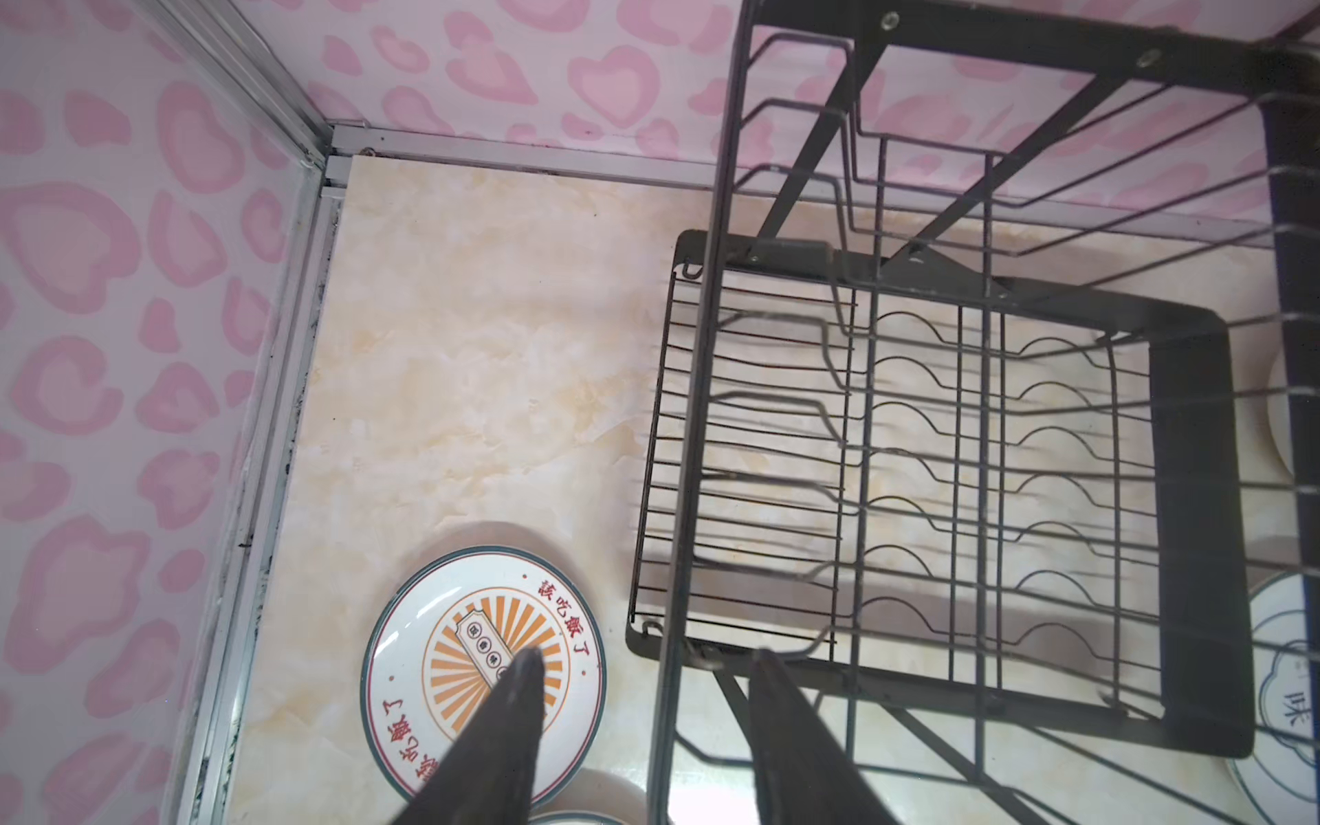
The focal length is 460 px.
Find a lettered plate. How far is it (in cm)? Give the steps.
Location: (488, 603)
Edges: (363, 666), (604, 679)
Apparent span = √((604 − 363)² + (679 − 666)²) = 241 px
True span ≈ 17.8 cm
Distance from the camera = focal length × true span / apparent span = 460 × 17.8 / 241 = 34.0 cm
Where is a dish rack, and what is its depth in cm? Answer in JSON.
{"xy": [955, 408], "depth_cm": 38.4}
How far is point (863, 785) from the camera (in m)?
0.061
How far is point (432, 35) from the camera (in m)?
0.344
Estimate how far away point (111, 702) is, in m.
0.332
